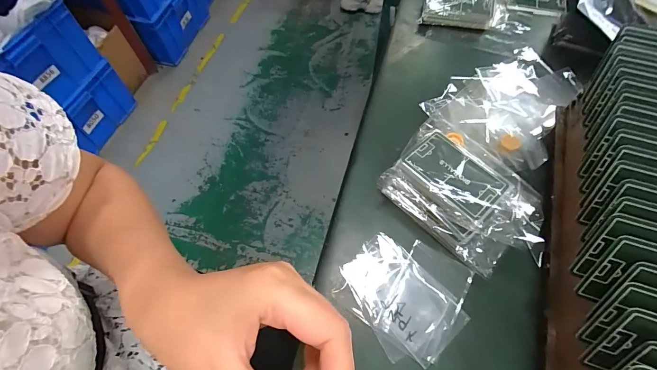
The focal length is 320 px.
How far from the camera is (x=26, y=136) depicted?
0.650 feet

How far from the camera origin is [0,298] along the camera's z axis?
6.89 inches

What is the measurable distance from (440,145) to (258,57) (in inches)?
58.16

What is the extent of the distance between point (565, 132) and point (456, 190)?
0.152m

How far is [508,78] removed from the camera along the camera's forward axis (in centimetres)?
39.4

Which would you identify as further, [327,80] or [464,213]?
[327,80]

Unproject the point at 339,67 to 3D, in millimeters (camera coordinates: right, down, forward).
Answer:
(50, -550, 1503)

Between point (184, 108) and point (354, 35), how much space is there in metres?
0.887

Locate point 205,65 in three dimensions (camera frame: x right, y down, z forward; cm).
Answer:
(-58.7, -57.3, 154.2)

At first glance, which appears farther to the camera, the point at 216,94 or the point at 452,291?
the point at 216,94

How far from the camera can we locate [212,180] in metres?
1.210

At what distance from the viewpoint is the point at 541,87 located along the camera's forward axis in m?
0.385

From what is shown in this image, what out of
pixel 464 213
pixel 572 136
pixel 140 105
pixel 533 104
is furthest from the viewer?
pixel 140 105

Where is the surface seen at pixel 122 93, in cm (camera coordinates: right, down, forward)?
(-81.4, -36.1, 127.4)

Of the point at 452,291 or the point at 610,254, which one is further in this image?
the point at 452,291

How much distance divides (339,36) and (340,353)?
5.556ft

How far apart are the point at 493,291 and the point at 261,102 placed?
1.286 meters

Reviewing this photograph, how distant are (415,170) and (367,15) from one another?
1.644m

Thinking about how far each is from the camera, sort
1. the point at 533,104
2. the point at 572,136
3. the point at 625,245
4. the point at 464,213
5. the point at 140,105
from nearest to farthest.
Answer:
the point at 625,245
the point at 464,213
the point at 572,136
the point at 533,104
the point at 140,105

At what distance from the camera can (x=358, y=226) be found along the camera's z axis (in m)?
0.312

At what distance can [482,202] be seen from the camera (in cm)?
27.5

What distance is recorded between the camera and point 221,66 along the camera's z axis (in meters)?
1.569

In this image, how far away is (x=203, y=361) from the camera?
0.512 feet
